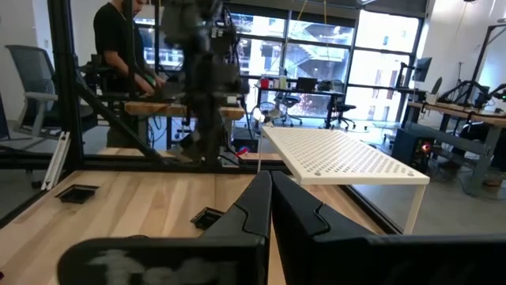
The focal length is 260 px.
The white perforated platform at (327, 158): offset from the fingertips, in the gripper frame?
right: 132 millimeters, then down: 147 millimeters, then forward: 347 millimeters
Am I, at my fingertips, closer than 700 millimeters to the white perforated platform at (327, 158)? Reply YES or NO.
YES
